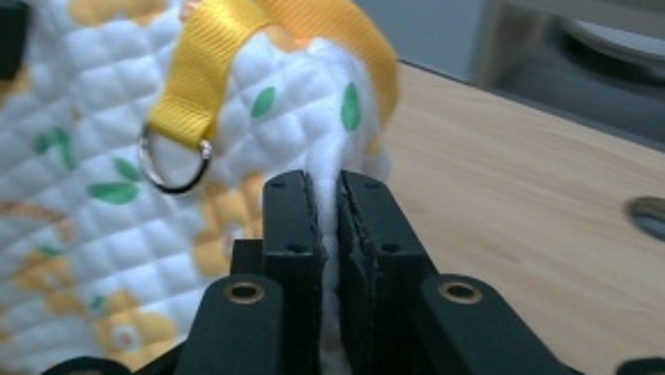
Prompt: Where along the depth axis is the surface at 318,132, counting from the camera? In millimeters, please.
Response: 115 mm.

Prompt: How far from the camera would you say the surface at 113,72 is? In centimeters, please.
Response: 12.7 cm.

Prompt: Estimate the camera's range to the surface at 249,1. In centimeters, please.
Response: 12.9 cm.

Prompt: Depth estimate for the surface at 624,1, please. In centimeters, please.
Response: 122.3 cm.

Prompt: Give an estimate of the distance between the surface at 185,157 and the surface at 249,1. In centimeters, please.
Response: 4.5 cm.

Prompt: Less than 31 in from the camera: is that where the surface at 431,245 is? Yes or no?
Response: Yes.

